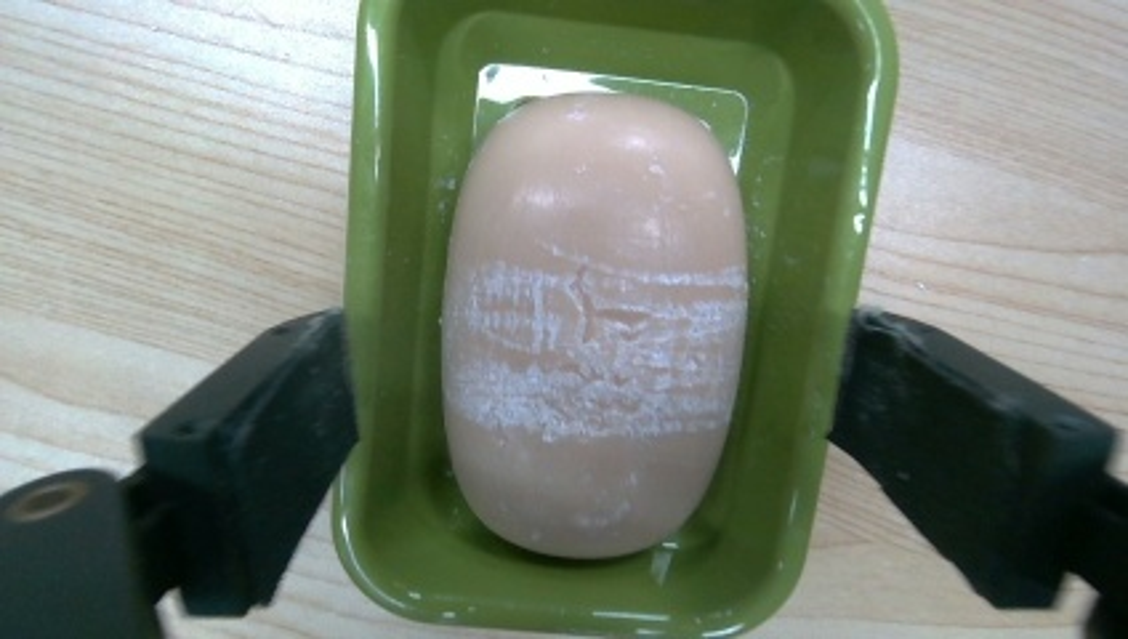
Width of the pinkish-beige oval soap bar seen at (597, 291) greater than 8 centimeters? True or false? False.
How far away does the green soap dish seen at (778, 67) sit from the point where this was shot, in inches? 4.1
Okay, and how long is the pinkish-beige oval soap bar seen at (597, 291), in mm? 78
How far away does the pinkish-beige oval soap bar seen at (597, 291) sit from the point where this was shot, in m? 0.087
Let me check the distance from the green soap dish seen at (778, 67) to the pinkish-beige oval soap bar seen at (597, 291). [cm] 5.6
